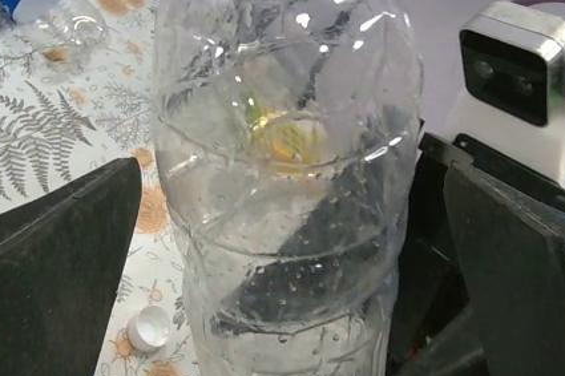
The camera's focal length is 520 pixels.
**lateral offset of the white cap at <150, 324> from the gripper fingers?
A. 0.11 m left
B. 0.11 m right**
A

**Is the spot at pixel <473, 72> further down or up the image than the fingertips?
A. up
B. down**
A

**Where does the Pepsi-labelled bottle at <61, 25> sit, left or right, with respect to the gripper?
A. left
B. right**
A

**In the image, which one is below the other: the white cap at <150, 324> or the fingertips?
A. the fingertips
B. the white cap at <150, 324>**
B

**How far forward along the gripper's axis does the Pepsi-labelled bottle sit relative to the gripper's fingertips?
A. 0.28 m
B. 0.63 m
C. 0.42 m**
A

